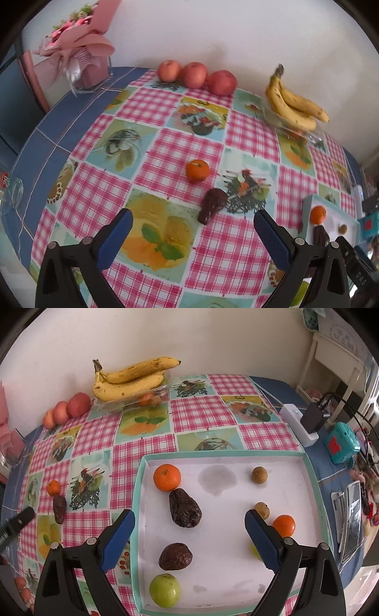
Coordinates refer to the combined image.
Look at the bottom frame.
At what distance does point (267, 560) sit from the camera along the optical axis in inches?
2.58

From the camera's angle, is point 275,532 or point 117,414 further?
point 117,414

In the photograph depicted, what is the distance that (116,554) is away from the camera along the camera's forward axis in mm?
72

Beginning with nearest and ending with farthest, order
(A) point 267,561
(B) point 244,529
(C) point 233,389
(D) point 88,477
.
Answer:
1. (A) point 267,561
2. (B) point 244,529
3. (D) point 88,477
4. (C) point 233,389

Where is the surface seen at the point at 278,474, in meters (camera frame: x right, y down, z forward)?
(0.156, 0.007, 0.220)

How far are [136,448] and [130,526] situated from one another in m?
0.184

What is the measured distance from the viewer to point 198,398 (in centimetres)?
32.6

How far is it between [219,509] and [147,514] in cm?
10.5

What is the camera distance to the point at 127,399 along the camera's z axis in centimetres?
26.0

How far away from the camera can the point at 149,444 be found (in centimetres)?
25.5

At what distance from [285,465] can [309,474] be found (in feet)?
0.175

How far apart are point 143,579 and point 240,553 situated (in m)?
0.138

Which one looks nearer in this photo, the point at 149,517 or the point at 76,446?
the point at 149,517

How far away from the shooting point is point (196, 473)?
0.227 m

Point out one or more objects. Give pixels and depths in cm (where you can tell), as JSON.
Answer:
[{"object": "green fruit", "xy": [164, 590], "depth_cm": 12.4}, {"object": "white box", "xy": [298, 423], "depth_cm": 24.8}, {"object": "teal case", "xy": [341, 442]}]

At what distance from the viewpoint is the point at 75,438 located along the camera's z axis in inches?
11.17

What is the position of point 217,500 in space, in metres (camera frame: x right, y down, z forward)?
(0.042, 0.043, 0.206)

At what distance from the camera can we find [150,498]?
8.31 inches
